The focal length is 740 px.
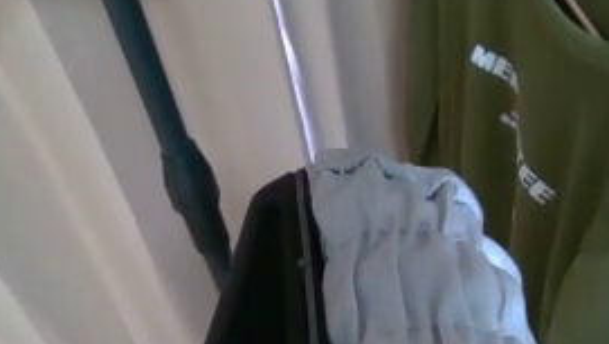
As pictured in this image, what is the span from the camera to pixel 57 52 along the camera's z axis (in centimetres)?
65.0

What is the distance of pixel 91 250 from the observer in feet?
2.654

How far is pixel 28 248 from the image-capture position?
778mm

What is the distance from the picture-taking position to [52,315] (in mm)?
861

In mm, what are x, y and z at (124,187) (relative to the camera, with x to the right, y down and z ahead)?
(-191, 17, 771)

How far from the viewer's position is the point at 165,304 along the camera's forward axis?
910 millimetres

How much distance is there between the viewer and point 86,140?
28.14 inches

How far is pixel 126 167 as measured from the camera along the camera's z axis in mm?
756

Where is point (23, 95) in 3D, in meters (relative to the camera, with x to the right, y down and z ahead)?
(-0.255, -0.069, 0.659)

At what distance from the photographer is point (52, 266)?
0.808 m

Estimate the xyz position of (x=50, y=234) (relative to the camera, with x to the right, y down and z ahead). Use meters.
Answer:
(-0.274, 0.068, 0.776)

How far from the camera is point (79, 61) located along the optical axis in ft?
2.173
